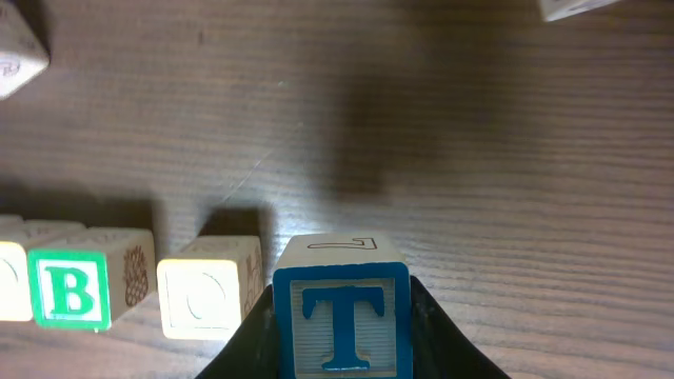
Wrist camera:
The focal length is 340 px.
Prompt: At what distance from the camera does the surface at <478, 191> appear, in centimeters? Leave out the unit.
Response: 14.0

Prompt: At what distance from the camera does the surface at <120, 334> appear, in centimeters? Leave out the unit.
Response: 16.0

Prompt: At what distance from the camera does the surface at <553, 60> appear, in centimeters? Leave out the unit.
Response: 13.1

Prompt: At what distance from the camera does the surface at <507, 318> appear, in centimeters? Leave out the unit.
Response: 14.7

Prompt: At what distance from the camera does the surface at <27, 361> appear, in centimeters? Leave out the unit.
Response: 16.5

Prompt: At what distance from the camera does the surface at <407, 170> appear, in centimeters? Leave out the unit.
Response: 14.1

